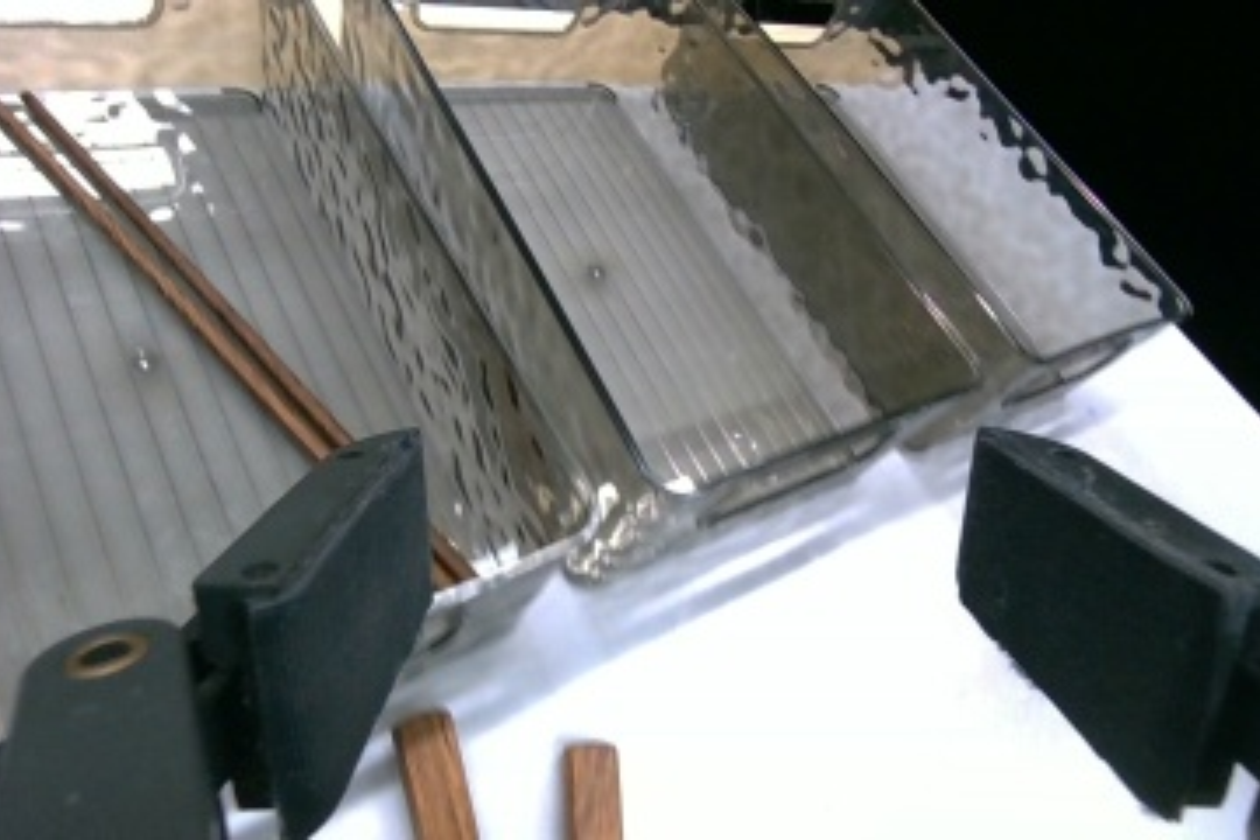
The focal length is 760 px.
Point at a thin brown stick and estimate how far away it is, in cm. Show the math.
Position in the image: (432, 775)
Edge pixels: (404, 786), (462, 773)
Apparent span = √((462 - 404)² + (786 - 773)²) = 59 px
Real span ≈ 1.5 cm
Distance from the camera = focal length · real span / apparent span = 760 · 1.5 / 59 = 19.3 cm
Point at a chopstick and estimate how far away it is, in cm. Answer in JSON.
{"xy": [253, 362], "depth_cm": 25.5}
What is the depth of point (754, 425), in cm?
32.6
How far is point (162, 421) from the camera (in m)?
0.236
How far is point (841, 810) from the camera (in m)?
0.252
